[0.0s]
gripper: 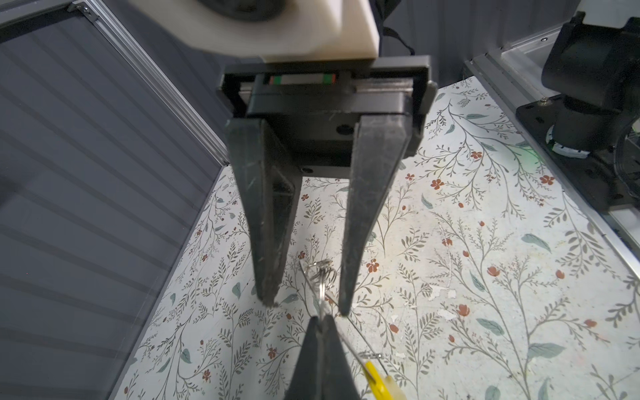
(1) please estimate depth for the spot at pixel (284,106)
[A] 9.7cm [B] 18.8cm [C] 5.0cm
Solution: [A]
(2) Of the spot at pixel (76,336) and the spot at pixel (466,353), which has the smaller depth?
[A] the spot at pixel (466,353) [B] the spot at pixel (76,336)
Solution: [A]
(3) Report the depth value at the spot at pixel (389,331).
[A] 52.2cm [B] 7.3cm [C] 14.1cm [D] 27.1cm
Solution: [D]
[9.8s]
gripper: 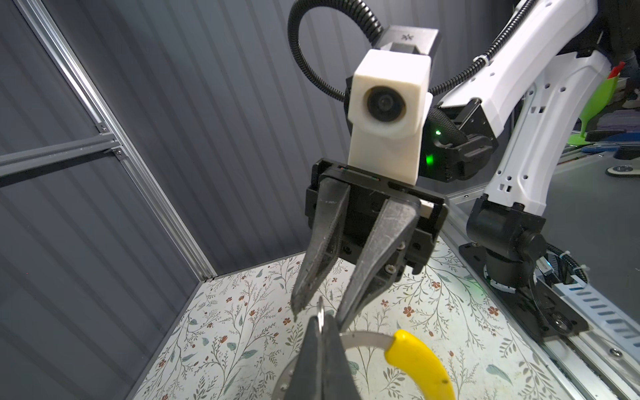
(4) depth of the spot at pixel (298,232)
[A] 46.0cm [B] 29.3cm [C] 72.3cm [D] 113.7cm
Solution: [C]
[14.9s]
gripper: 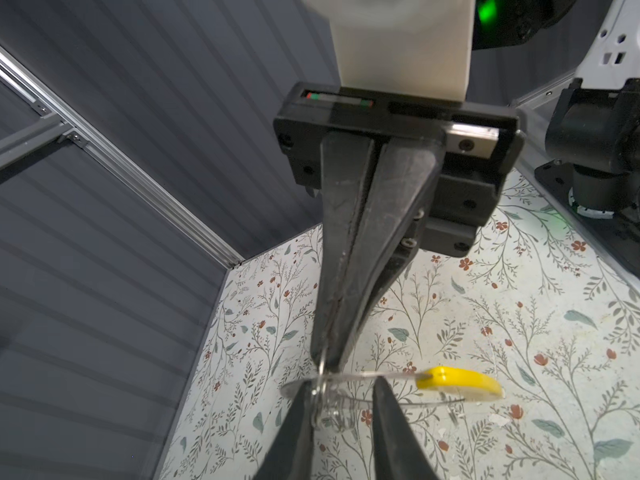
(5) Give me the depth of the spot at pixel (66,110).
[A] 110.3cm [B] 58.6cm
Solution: [B]
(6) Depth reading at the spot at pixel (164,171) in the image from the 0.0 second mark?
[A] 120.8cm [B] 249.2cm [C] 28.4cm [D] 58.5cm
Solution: [D]
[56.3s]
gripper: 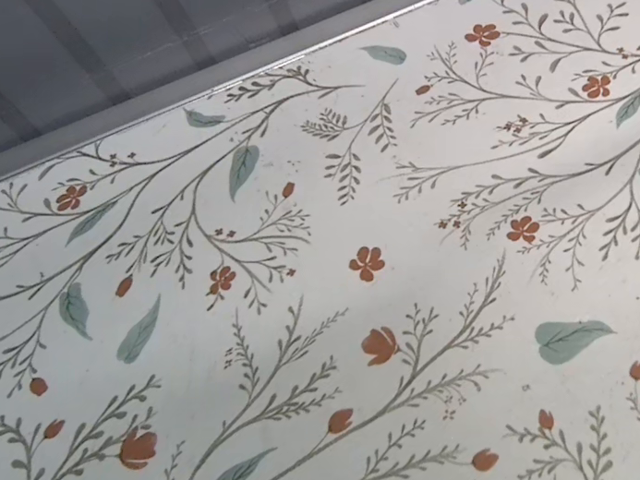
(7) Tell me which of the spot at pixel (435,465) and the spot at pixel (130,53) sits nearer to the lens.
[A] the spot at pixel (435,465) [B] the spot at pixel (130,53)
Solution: [A]
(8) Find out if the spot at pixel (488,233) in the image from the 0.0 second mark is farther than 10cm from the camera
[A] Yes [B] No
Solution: [A]
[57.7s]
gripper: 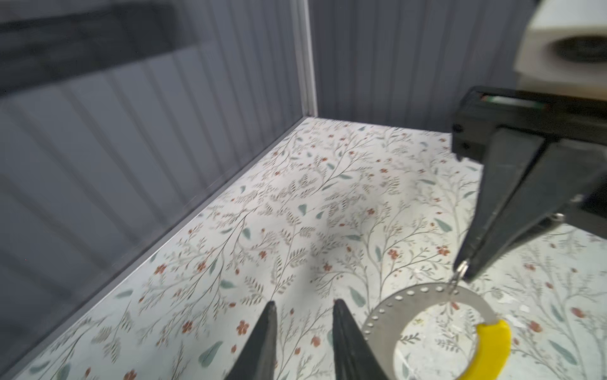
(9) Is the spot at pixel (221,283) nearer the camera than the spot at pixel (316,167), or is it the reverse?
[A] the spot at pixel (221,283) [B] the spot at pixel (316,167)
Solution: [A]
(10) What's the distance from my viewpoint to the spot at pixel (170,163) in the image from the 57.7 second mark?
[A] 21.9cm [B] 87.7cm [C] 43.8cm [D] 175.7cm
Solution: [C]
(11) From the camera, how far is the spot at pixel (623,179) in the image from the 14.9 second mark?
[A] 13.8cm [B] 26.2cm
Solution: [B]
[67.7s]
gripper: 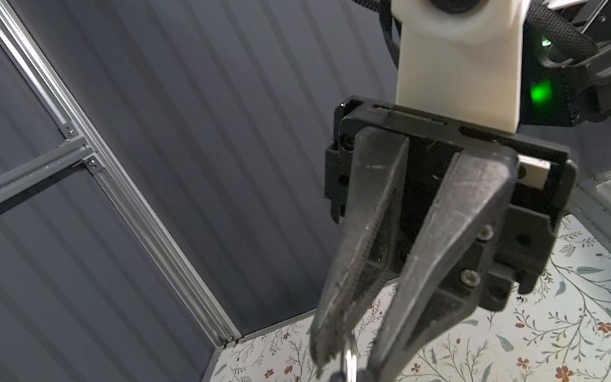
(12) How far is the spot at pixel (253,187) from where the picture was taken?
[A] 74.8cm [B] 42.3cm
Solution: [A]
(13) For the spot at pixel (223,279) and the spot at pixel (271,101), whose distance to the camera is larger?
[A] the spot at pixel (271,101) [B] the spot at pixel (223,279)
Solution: [B]
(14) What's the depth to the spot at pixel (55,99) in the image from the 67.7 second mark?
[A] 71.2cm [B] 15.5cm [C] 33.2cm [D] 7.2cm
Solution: [A]
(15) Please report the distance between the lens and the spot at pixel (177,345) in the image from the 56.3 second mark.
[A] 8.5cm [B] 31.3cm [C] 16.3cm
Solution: [B]
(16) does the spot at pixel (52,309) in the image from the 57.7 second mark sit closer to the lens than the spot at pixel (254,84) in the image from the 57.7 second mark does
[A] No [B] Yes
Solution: [B]
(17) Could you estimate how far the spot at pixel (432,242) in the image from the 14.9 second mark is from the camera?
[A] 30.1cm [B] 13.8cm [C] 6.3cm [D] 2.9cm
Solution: [B]
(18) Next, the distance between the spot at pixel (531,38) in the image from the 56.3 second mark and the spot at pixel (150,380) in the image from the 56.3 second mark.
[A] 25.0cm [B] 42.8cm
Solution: [A]
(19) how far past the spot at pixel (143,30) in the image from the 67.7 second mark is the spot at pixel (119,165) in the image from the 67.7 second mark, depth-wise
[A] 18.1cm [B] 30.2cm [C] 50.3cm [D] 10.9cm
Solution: [D]
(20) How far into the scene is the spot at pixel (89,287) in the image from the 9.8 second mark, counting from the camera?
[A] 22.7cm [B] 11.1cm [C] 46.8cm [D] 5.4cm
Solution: [C]
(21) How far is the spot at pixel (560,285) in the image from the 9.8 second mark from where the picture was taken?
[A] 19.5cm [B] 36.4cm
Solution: [B]
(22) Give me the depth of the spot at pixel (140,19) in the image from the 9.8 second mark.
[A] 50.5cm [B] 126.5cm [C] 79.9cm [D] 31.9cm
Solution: [A]
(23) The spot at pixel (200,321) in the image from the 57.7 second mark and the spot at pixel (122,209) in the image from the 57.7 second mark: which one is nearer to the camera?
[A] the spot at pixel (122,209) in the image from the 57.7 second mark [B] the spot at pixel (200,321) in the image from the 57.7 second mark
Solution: [B]
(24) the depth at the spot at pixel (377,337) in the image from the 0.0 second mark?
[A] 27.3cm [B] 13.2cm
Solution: [A]
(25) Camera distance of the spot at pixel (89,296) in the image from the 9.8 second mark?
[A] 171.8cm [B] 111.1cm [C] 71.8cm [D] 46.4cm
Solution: [D]
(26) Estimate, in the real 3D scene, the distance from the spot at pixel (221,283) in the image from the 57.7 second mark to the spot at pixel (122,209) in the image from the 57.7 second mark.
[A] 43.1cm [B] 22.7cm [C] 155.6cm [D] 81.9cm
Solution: [B]
